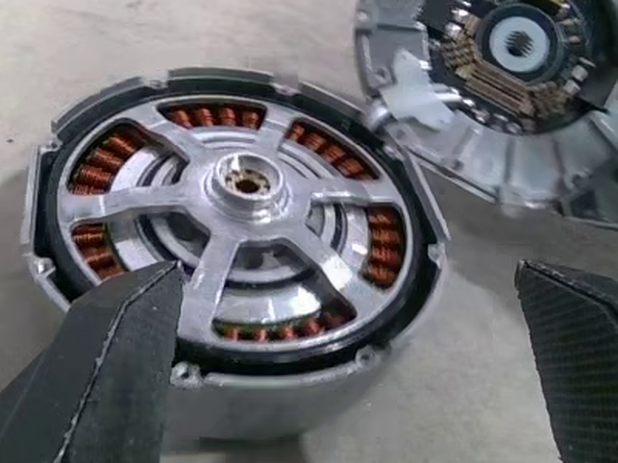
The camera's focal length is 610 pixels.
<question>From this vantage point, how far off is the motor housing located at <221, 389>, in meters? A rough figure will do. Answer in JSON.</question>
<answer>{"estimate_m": 0.11}</answer>
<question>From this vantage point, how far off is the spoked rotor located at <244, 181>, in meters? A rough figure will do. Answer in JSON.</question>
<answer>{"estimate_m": 0.13}</answer>
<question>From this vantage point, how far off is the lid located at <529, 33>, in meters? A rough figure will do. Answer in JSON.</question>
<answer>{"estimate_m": 0.15}</answer>
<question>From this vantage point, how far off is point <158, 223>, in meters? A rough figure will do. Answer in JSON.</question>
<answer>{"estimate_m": 0.12}</answer>
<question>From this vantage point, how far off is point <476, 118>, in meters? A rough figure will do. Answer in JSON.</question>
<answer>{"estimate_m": 0.15}</answer>
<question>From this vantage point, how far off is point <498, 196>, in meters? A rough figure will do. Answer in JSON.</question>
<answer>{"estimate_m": 0.15}</answer>
